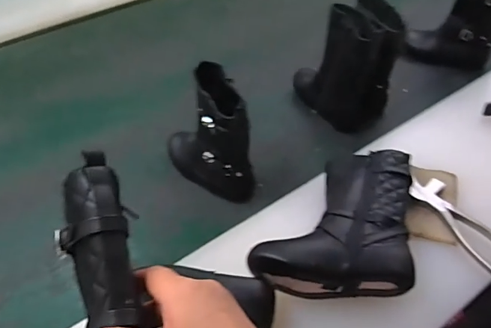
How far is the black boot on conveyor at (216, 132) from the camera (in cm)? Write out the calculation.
Edges: (204, 61), (218, 196)
True size ≈ 19.9 cm
Size in the image = sqrt((218 - 204)^2 + (196 - 61)^2) = 136 px
Focal length ≈ 410 px
Distance = focal length * true size / size in the image = 410 * 19.9 / 136 = 60.0 cm
